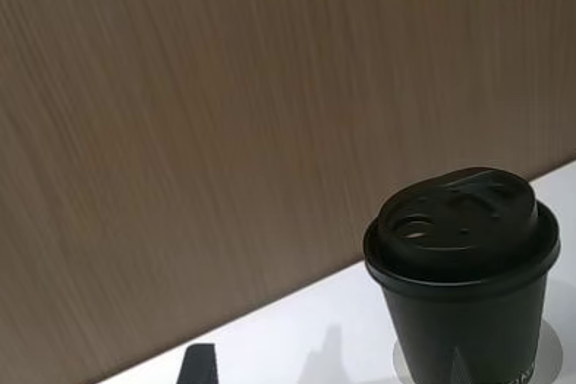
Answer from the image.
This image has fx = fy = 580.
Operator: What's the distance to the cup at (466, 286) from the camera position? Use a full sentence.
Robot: The depth of the cup at (466, 286) is 23.5 cm.
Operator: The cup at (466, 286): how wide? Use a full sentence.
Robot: The span of the cup at (466, 286) from edge to edge is 8.0 cm.
